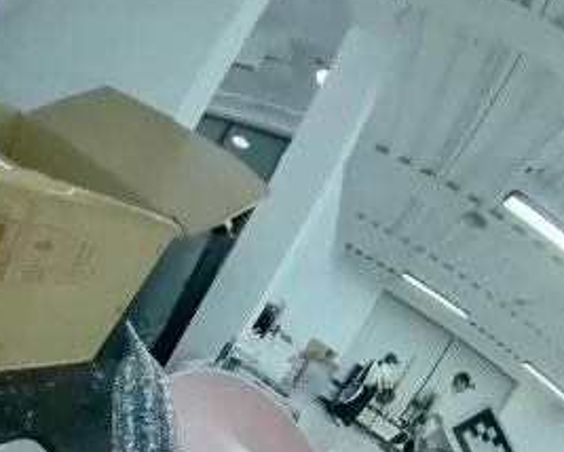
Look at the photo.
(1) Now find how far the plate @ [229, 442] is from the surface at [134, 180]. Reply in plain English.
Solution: Measured in 3D, the distance from the surface at [134, 180] to the plate @ [229, 442] is 0.49m.
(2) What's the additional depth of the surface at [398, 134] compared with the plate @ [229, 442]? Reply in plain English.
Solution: Subtracting the depth of the plate @ [229, 442] from that of the surface at [398, 134] gives 2.82m.
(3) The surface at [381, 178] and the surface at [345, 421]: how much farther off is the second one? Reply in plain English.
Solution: Seen from the camera, the surface at [345, 421] lies further off than the surface at [381, 178] by about 0.95m.
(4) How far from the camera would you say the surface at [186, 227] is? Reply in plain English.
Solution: Measured from the camera, the surface at [186, 227] is 0.52m away.
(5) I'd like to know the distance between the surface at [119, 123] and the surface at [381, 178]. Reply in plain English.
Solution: Between the surface at [119, 123] and the surface at [381, 178], the distance is 3.36m.
